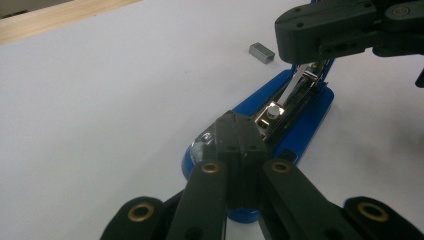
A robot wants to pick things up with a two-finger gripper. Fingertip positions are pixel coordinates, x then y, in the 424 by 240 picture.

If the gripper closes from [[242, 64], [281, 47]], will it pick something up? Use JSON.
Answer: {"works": true}

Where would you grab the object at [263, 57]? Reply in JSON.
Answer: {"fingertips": [[242, 59], [277, 49]]}

